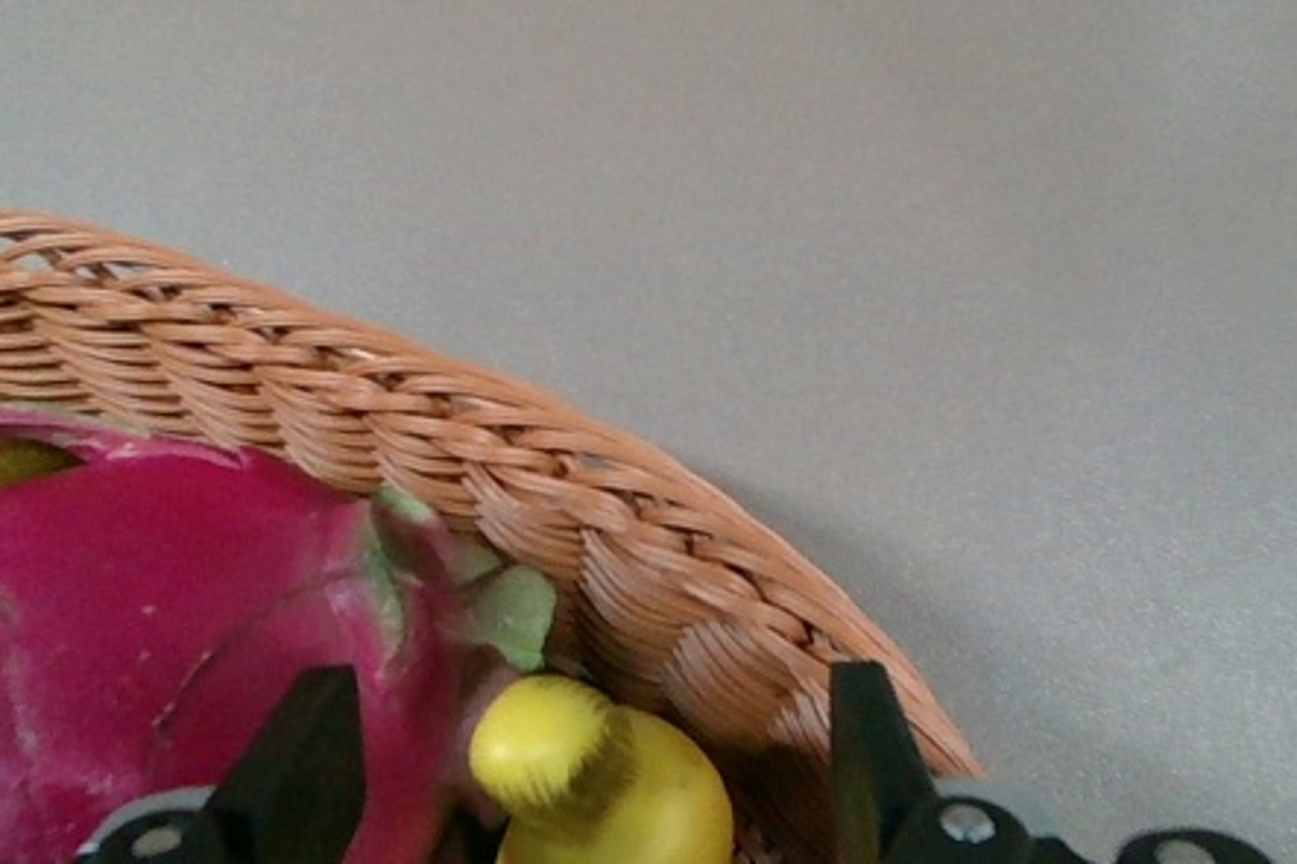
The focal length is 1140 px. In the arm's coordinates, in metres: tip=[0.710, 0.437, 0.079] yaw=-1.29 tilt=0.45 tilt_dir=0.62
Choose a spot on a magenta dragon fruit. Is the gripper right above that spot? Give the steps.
Magenta dragon fruit: pixel (51, 625)
Where the gripper would land: (594, 718)
Offset right in the image ≈ -0.068 m
Offset up in the image ≈ 0.013 m
Image right, in the arm's axes = (cos(yaw), sin(yaw)) = (cos(-1.29), sin(-1.29)) = (0.277, -0.961)
Image up, in the arm's axes = (-sin(yaw), cos(yaw)) = (0.961, 0.277)
Move = offset right × image right + offset up × image up = -0.068 × (0.277, -0.961) + 0.013 × (0.961, 0.277) = (-0.006, 0.069) m
Goal = tip + move = (0.710, 0.437) + (-0.006, 0.069) = (0.704, 0.506) m
Distance to move = √((-0.006)² + 0.069²) = 0.069 m
Lined up (within 0.02 m)? 0.069 ≥ 0.02, so no
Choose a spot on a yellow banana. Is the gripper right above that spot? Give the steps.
Yellow banana: pixel (607, 862)
Where the gripper would land: (594, 718)
Offset right in the image ≈ 0.002 m
Offset up in the image ≈ -0.019 m
Image right, in the arm's axes = (cos(yaw), sin(yaw)) = (cos(-1.29), sin(-1.29)) = (0.277, -0.961)
Image up, in the arm's axes = (-sin(yaw), cos(yaw)) = (0.961, 0.277)
Move = offset right × image right + offset up × image up = 0.002 × (0.277, -0.961) + (-0.019) × (0.961, 0.277) = (-0.018, -0.007) m
Goal = tip + move = (0.710, 0.437) + (-0.018, -0.007) = (0.692, 0.430) m
Distance to move = √((-0.018)² + (-0.007)²) = 0.019 m
Lined up (within 0.02 m)? 0.019 < 0.02, so yes
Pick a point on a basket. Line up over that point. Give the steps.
Basket: pixel (168, 347)
Where the gripper would land: (594, 718)
Offset right in the image ≈ -0.087 m
Offset up in the image ≈ 0.066 m
Image right, in the arm's axes = (cos(yaw), sin(yaw)) = (cos(-1.29), sin(-1.29)) = (0.277, -0.961)
Image up, in the arm's axes = (-sin(yaw), cos(yaw)) = (0.961, 0.277)
Move = offset right × image right + offset up × image up = -0.087 × (0.277, -0.961) + 0.066 × (0.961, 0.277) = (0.039, 0.102) m
Goal = tip + move = (0.710, 0.437) + (0.039, 0.102) = (0.749, 0.539) m
Distance to move = √(0.039² + 0.102²) = 0.109 m
Lined up to begin with (within 0.02 m)? 0.109 ≥ 0.02, so no
